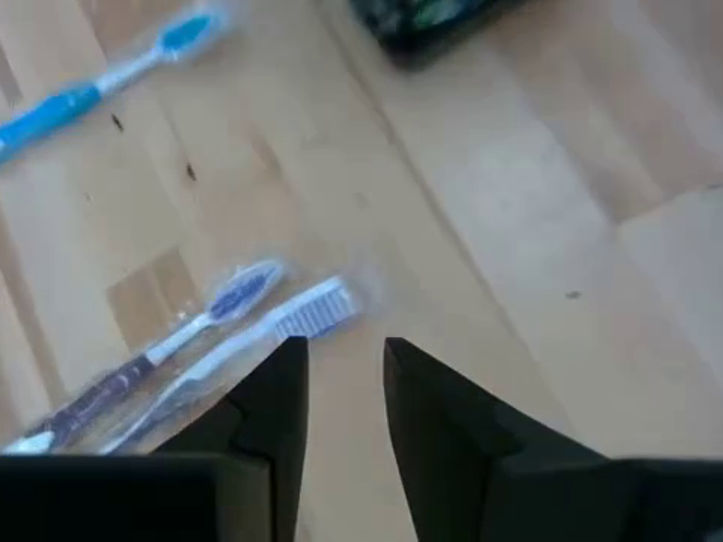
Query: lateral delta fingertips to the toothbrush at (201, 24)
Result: 5.1 cm to the left
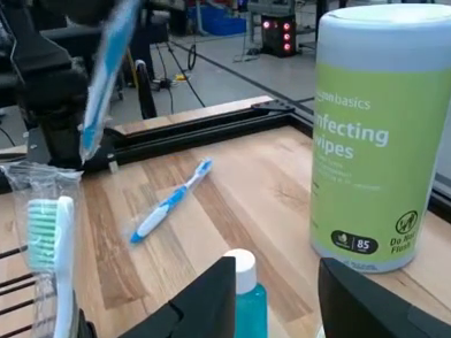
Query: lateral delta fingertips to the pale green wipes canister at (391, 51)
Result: 8.7 cm to the right
